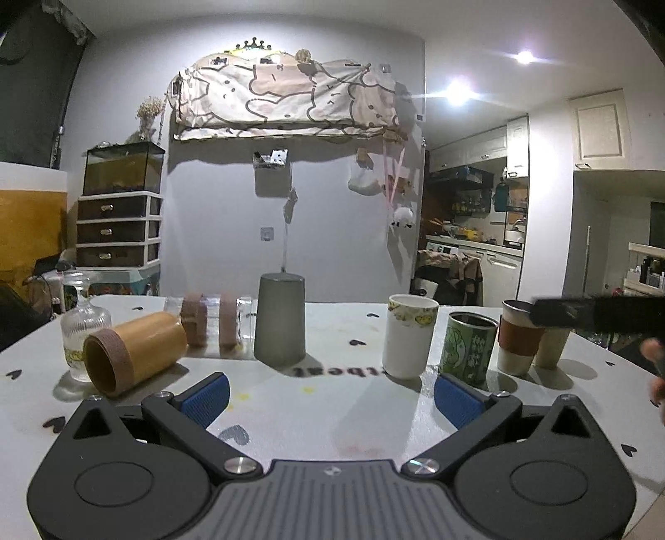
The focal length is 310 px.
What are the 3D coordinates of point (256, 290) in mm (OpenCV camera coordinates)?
(-313, -46, 1276)

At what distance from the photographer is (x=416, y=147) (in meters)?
1.23

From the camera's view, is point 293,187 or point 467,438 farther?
point 293,187

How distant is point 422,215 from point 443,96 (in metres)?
1.71

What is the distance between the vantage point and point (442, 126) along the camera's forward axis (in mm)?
2350

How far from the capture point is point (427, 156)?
3.30 meters

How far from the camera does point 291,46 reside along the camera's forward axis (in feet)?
3.35

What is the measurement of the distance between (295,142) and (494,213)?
240.3 cm

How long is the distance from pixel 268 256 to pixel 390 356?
3.179 feet

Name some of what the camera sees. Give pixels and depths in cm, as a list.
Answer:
- grey cup [279,319]: 39.3 cm
- white cup [410,341]: 36.1 cm
- bamboo cup [133,353]: 27.0 cm

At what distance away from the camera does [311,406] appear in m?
0.31

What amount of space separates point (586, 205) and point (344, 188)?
1.53 m

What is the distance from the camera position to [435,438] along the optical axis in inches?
10.53

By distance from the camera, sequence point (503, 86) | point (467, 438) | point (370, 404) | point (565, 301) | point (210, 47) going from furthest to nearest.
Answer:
point (503, 86)
point (210, 47)
point (370, 404)
point (565, 301)
point (467, 438)

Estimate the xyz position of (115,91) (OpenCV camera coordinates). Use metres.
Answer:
(-0.998, -0.969, 0.923)

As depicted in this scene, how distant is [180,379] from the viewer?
1.069 ft

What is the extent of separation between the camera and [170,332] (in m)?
0.33

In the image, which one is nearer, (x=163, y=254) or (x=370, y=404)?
(x=370, y=404)
